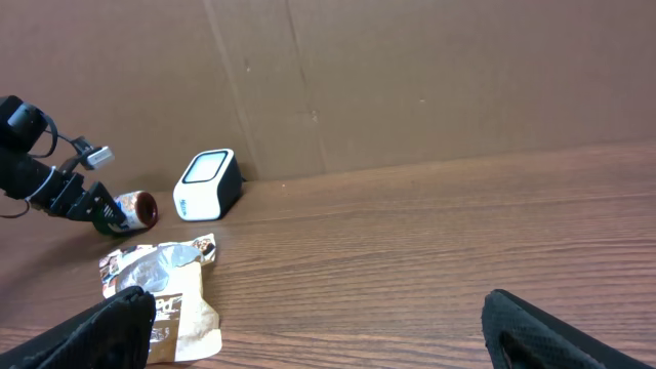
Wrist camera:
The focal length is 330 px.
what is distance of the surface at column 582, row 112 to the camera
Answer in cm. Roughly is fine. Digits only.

52

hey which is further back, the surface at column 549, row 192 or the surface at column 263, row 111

surface at column 263, row 111

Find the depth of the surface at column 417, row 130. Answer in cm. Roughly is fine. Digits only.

59

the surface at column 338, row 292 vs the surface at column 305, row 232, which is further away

surface at column 305, row 232

